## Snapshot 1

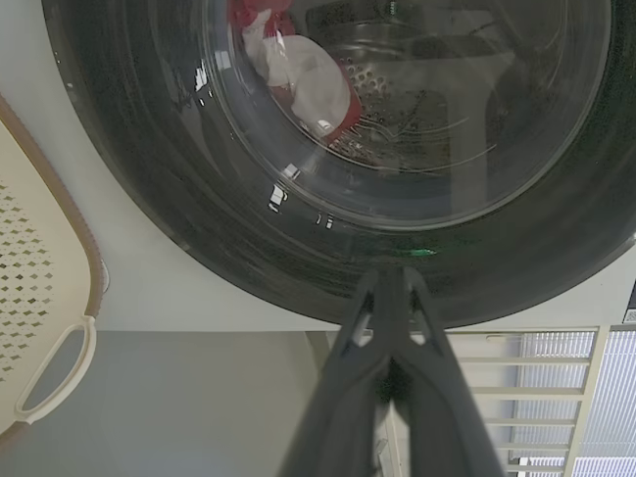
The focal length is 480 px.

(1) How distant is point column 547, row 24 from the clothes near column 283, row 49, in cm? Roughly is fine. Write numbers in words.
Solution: twenty-two centimetres
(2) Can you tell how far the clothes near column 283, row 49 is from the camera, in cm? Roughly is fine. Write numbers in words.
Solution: forty-one centimetres
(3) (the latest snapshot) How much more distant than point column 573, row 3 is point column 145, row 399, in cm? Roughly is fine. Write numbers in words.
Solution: fifty centimetres
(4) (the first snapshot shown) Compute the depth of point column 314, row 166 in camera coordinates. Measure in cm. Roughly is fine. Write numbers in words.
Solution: forty-six centimetres
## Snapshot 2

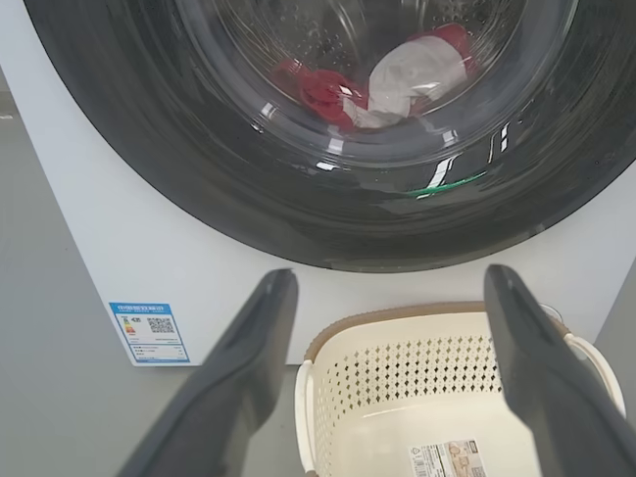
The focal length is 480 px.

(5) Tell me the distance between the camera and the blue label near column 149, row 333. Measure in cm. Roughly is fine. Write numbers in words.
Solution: fifty-five centimetres
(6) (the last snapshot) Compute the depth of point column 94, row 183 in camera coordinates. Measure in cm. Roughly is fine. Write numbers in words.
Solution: forty-three centimetres
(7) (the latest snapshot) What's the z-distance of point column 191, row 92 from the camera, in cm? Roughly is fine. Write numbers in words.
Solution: thirty-nine centimetres
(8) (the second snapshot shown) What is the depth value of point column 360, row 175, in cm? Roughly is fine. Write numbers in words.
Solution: forty-four centimetres
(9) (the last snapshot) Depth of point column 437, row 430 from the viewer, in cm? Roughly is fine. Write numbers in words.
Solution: fifty-three centimetres
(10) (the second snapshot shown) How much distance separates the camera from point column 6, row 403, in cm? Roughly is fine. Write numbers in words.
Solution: fifty-seven centimetres
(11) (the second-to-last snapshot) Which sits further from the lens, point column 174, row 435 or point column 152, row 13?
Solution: point column 174, row 435
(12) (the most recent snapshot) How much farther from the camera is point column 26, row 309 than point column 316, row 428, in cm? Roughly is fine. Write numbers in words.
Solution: twenty-five centimetres
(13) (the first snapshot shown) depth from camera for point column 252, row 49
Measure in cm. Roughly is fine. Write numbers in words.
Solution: forty-one centimetres
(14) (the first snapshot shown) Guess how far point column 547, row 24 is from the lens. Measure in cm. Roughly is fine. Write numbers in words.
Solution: thirty-five centimetres
